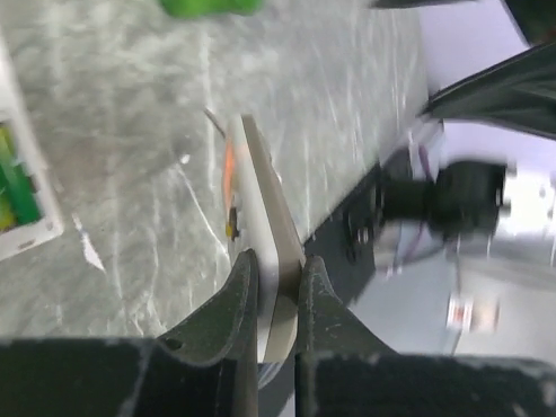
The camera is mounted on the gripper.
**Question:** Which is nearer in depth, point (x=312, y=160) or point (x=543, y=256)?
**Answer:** point (x=312, y=160)

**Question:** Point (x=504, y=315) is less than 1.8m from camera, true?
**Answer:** yes

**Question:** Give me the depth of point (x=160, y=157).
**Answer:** ~0.286m

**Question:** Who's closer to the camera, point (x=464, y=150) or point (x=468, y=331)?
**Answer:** point (x=464, y=150)

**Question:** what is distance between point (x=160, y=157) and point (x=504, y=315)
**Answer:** ~0.842m

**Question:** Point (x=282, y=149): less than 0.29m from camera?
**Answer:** no

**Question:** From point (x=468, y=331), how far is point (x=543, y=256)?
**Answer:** ~0.271m

